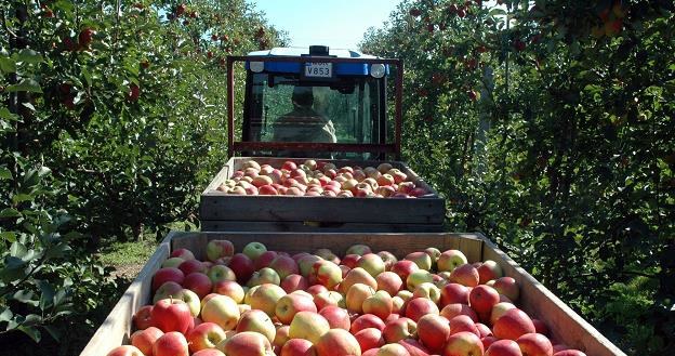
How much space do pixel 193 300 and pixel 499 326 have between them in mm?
1056

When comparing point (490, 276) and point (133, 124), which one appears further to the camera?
point (133, 124)

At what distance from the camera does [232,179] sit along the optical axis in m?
4.67

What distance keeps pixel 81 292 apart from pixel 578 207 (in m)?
2.68

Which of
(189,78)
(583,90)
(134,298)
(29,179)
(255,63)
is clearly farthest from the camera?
(189,78)

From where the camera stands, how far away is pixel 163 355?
6.41ft

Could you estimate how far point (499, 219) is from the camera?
466 centimetres

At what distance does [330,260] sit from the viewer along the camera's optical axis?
9.79ft

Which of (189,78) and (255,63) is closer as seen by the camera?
(255,63)

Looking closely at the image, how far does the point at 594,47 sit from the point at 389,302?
185cm

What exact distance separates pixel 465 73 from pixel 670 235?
19.0 ft

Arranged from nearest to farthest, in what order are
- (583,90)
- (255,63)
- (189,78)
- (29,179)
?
(29,179) → (583,90) → (255,63) → (189,78)

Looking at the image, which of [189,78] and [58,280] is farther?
[189,78]

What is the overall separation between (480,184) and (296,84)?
1906mm

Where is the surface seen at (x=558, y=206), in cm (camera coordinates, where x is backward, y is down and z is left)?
(-372, 15, -122)

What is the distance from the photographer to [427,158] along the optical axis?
31.5 feet

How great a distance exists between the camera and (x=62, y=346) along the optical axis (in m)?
4.03

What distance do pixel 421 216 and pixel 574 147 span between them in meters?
1.05

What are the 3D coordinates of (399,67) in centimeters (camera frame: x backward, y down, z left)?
(-523, -85, -48)

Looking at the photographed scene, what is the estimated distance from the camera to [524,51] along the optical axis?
439 centimetres

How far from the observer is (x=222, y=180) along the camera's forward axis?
4434 millimetres

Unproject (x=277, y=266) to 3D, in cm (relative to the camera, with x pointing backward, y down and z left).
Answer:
(-280, 37, 25)

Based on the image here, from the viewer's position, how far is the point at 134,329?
221 cm
